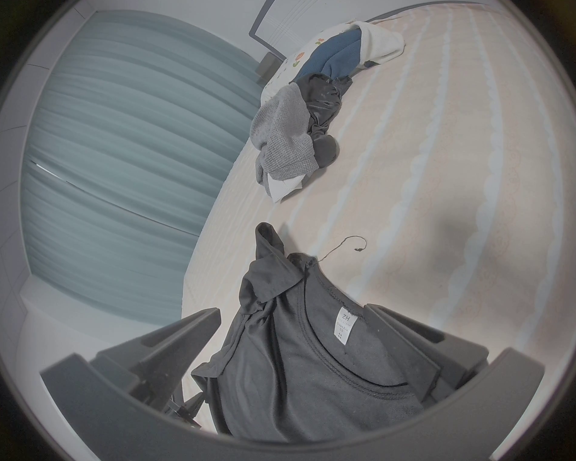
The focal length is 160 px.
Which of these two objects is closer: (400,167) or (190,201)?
(400,167)

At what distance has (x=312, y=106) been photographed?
248mm

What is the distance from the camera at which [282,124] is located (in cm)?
21.1

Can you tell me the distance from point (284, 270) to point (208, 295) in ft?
1.430

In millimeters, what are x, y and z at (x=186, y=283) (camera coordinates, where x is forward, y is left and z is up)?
(1017, 764, -401)

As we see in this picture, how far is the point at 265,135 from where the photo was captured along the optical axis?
0.239 meters

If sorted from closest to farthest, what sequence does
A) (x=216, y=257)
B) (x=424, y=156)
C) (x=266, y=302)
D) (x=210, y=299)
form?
(x=424, y=156), (x=266, y=302), (x=210, y=299), (x=216, y=257)

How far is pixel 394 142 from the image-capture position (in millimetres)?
154

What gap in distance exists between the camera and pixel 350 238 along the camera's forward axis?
16.8 cm

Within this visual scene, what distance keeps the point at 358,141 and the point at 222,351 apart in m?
0.476

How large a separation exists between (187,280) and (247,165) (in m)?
0.913

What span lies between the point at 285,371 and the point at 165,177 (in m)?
1.512

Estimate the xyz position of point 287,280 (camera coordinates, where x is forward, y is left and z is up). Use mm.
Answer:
(189, 1, -62)

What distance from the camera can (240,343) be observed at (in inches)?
9.84

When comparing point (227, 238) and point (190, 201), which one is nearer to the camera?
point (227, 238)

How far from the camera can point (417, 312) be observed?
0.308 ft

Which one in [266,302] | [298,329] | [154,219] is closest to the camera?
[298,329]

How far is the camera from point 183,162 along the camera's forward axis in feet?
3.595

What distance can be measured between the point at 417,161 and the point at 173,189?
1542 millimetres

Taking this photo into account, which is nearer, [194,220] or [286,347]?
[286,347]

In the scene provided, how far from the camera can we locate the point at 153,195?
1.081 metres

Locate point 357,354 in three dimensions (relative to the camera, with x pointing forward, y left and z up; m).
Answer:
(0.113, -0.063, -0.114)

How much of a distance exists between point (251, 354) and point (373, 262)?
9.51 inches
